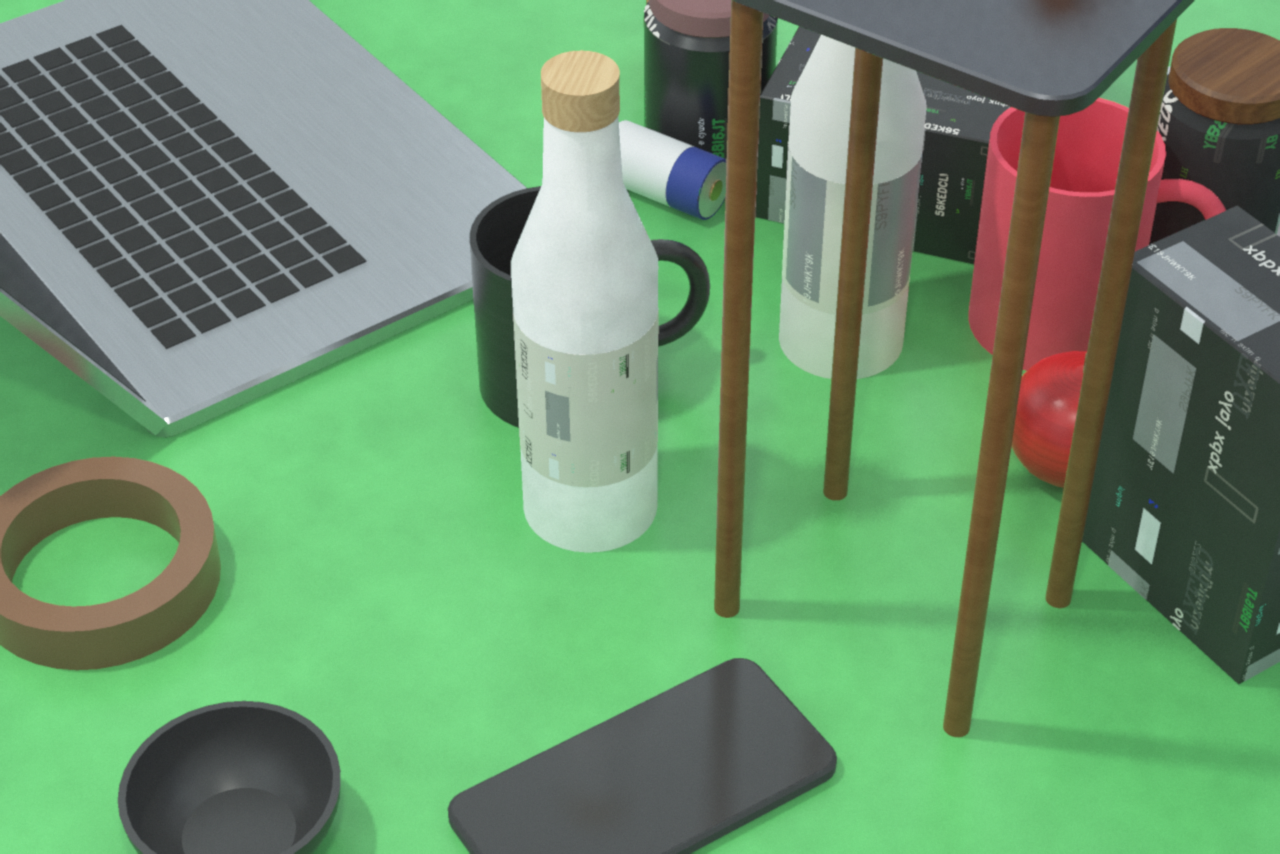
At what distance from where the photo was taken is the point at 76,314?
1115 millimetres

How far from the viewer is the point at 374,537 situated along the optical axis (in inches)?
40.20

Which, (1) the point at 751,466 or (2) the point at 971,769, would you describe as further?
(1) the point at 751,466

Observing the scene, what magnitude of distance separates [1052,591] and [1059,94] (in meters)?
0.320

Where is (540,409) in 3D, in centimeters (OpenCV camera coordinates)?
(-4.2, -0.7, 96.6)

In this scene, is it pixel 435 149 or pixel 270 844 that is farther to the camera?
pixel 435 149

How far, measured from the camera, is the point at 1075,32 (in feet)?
2.444

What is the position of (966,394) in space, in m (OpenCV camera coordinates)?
(0.154, -0.015, 1.089)

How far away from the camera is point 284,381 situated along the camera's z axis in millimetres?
1091

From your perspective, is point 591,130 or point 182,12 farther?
point 182,12

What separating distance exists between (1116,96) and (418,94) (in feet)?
1.252

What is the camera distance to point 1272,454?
881 millimetres

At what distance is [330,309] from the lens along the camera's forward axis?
1.117 meters

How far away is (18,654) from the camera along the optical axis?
969mm

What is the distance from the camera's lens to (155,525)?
3.369 feet

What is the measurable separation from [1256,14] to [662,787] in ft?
2.170

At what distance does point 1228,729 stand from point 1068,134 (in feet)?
1.008

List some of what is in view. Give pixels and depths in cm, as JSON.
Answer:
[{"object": "phone", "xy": [654, 774], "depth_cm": 91.3}, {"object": "bottle", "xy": [586, 324], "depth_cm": 92.5}]
